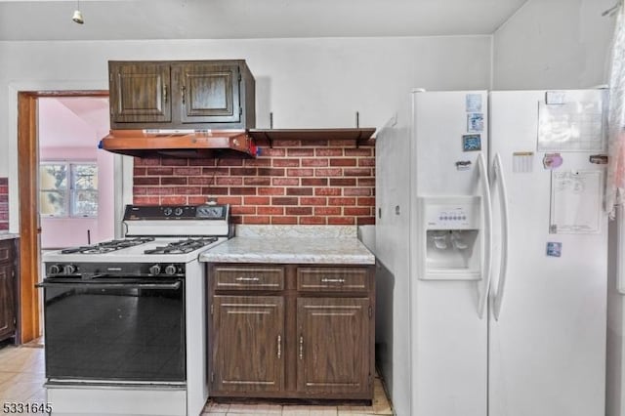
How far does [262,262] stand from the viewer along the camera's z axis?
182 cm

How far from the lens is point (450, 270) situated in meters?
1.48

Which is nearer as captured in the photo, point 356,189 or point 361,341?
point 361,341

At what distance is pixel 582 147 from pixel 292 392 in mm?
1832

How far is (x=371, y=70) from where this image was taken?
8.40ft

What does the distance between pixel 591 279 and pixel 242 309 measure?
1641 mm

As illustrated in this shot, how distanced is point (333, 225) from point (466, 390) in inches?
54.0

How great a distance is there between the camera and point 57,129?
4.90 metres

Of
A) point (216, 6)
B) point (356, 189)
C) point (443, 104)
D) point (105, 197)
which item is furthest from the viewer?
point (105, 197)

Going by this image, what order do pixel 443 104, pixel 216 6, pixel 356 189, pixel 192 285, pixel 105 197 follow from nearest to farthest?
1. pixel 443 104
2. pixel 192 285
3. pixel 216 6
4. pixel 356 189
5. pixel 105 197

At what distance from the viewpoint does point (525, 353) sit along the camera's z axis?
1497 mm

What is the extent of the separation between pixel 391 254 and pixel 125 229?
1923mm

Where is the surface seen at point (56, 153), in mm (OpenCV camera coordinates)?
(-3978, -841, 5285)

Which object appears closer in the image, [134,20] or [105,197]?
[134,20]

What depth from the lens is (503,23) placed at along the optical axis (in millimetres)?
2371

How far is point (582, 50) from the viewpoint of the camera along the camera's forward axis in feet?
5.88

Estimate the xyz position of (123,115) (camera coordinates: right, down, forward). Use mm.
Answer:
(-1214, -593, 2188)

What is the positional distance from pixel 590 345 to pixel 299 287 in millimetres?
1342

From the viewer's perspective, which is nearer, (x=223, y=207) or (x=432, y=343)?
(x=432, y=343)

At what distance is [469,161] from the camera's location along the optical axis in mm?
1457

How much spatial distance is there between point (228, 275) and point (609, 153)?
1852mm

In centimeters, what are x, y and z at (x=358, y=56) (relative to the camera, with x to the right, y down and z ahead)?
(35, -114, 256)

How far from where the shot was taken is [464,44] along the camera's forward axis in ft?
8.34
